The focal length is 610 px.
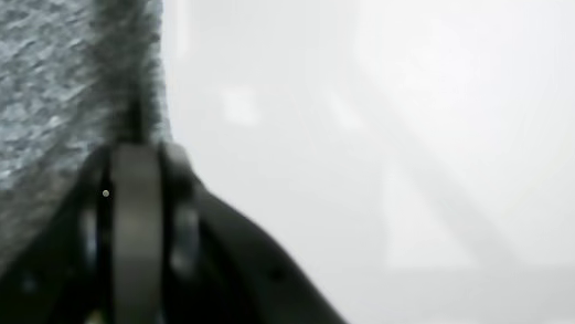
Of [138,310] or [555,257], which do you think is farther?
[555,257]

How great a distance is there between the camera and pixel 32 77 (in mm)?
112

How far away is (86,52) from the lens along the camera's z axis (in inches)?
4.54

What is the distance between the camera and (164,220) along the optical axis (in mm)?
93

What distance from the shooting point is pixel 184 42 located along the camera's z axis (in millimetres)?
136

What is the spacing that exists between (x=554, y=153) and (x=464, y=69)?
29mm

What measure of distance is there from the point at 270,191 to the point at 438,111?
4.3 centimetres

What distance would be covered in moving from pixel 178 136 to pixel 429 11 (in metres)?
0.064

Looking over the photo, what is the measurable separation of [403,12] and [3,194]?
9.7cm

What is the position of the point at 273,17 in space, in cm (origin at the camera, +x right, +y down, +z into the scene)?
(-0.4, -3.2, 14.1)

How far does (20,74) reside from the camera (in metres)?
0.112

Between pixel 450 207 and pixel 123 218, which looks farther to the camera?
pixel 450 207

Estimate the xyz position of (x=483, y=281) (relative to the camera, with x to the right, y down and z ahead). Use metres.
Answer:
(0.044, 0.028, 0.153)

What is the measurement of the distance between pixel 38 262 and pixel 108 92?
4.6cm

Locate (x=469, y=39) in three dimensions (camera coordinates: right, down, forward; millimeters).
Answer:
(40, -28, 153)

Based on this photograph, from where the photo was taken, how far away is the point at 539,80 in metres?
0.157

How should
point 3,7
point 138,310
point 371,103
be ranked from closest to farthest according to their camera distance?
1. point 138,310
2. point 3,7
3. point 371,103

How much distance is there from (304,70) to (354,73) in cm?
1.2

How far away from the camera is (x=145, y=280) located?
88 mm

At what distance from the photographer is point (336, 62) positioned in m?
0.145

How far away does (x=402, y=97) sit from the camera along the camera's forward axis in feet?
0.487

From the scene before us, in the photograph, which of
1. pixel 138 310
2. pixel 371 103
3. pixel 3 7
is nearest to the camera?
pixel 138 310

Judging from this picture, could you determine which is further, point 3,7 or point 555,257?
point 555,257
